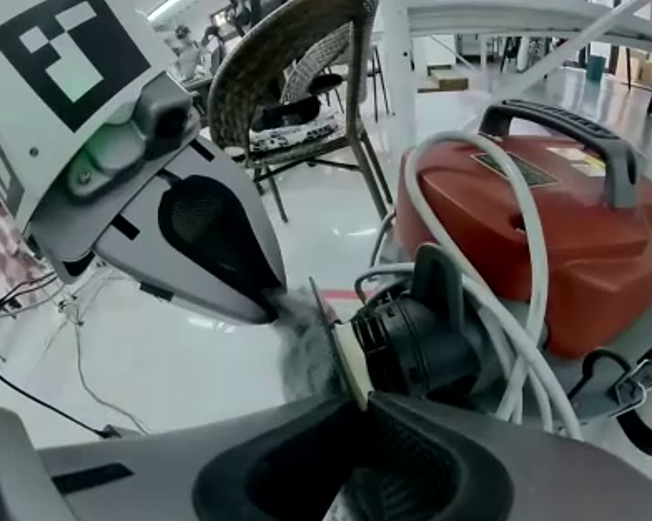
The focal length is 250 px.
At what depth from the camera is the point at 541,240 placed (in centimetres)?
8.3

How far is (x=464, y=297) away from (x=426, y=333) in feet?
0.086

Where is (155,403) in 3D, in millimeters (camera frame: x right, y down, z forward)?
(-476, 379, 582)

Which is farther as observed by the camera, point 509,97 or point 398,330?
point 509,97

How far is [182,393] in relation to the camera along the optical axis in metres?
0.587

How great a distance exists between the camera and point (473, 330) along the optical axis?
109mm

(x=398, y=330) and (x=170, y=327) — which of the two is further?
(x=170, y=327)

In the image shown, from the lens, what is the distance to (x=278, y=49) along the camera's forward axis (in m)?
0.313

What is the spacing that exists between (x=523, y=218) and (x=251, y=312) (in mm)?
154

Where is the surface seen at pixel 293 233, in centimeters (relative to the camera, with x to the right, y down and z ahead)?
(-12.4, -10.1, 96.3)

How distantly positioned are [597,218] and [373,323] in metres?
0.140

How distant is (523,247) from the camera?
9.1cm

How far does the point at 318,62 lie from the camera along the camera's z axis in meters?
0.669

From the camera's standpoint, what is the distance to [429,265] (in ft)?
0.354

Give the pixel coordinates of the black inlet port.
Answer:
[414,333]

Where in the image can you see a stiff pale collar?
(341, 340)

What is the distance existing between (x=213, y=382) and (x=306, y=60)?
0.944 meters

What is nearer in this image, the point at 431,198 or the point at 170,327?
the point at 431,198

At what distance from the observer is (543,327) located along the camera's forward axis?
0.328 feet
